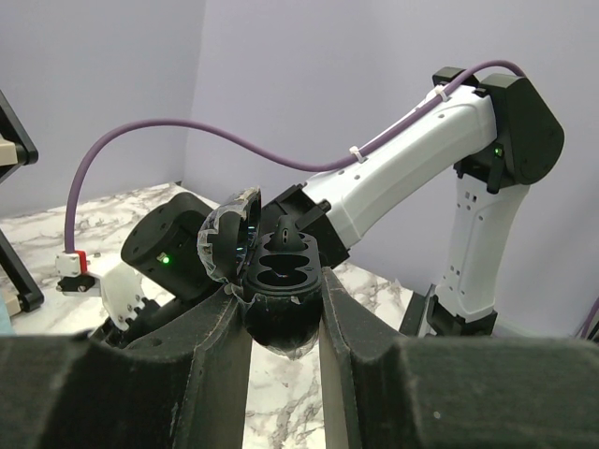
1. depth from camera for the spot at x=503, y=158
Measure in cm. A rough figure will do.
about 35 cm
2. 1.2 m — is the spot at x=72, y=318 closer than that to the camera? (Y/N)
Y
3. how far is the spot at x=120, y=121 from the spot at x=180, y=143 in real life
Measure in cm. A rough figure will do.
about 21 cm
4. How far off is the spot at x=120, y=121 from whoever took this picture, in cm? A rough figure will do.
about 81 cm
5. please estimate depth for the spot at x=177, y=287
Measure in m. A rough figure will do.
about 0.28 m
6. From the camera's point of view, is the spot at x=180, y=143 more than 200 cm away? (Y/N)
N
